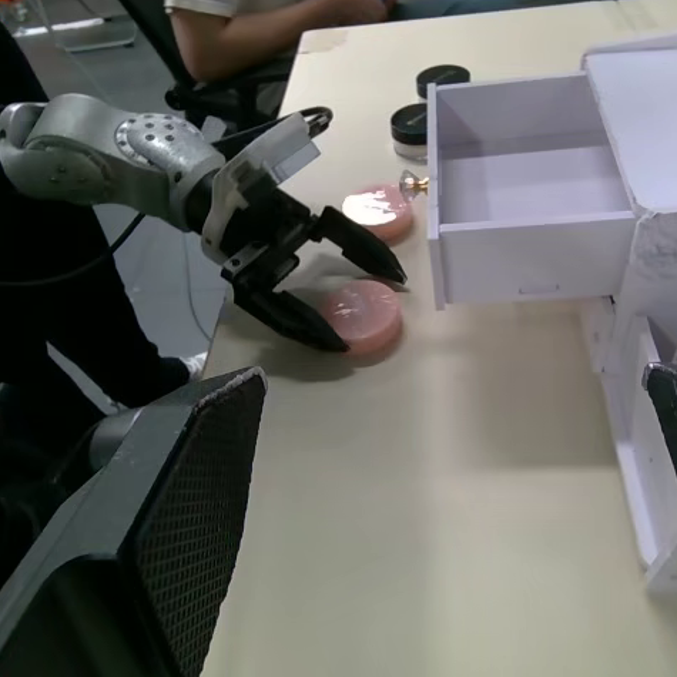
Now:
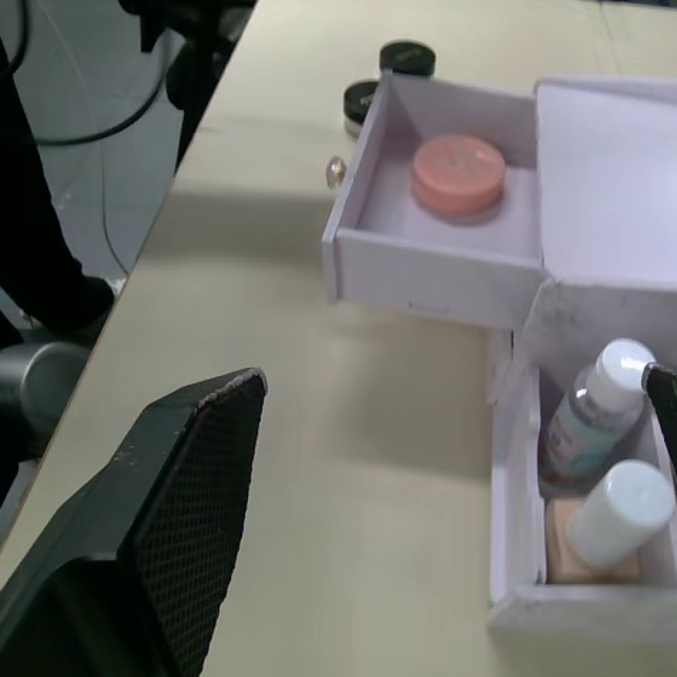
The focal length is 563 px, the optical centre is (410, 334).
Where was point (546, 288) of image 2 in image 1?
[644, 222]
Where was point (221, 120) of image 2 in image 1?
hidden
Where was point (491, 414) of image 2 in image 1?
[599, 383]
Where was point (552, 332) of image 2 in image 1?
[655, 275]
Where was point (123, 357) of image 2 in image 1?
hidden
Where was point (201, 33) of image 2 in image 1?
[240, 116]
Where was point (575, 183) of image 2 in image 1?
[649, 127]
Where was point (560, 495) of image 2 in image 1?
out of view
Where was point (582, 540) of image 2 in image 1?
out of view
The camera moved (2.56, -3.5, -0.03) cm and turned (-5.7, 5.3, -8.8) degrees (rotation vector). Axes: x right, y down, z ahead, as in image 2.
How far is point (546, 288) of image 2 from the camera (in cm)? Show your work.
Match in image 1: (644, 222)
Lens distortion: small
Corrected for the turn = (644, 222) rotated by (5.7, -5.3, 8.8) degrees = (608, 201)
Shift in y = 201 - 288 = -87 px
Pixels from centre = 201 - 334 = -133 px
Depth = (focal length * move down - pixels from centre * move ahead) / shift = (563 * (-3.5) - (-133) * (-0.03)) / (-87) = (-1970.5 - 3.99) / (-87) = -1974.49 / (-87) = 22.7 cm
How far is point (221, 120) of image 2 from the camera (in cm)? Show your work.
Match in image 1: hidden, so can't triangulate
Depth by eye ≈ 46.5 cm
